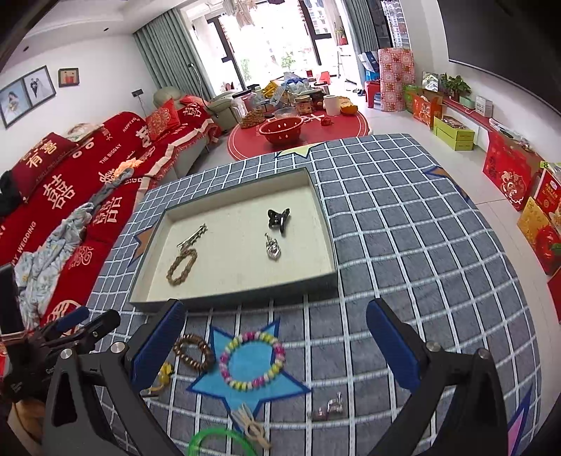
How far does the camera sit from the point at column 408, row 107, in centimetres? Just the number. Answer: 172.4
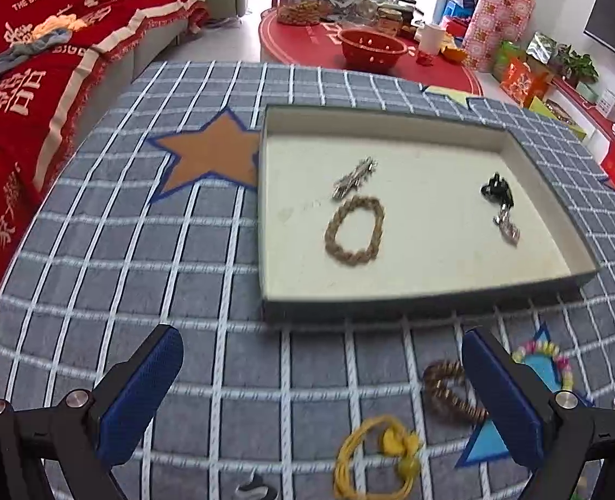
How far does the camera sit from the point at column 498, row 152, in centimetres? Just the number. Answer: 35.1
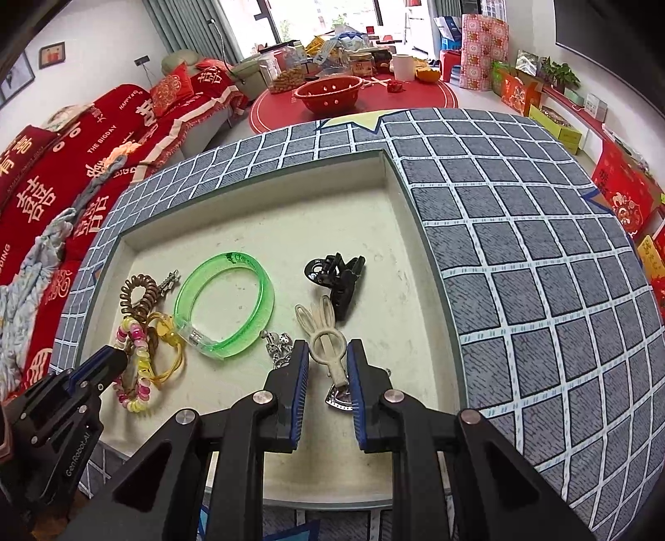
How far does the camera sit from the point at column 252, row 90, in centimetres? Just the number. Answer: 170.2
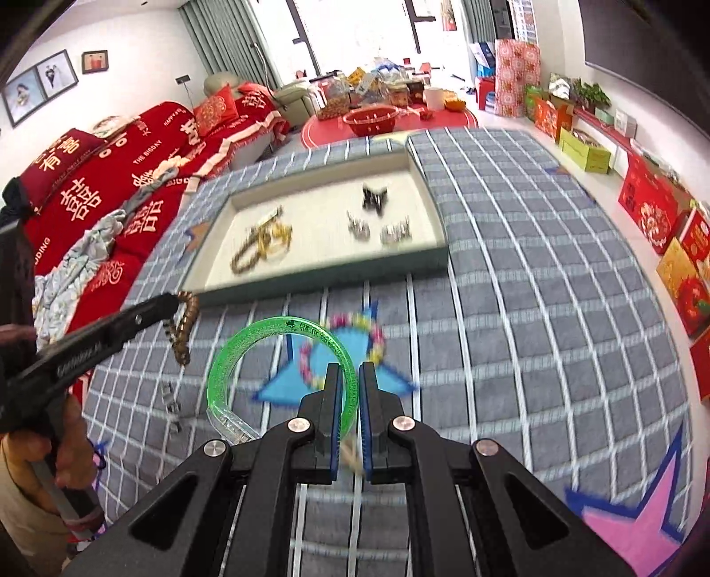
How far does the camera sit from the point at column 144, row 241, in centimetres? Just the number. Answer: 82.7
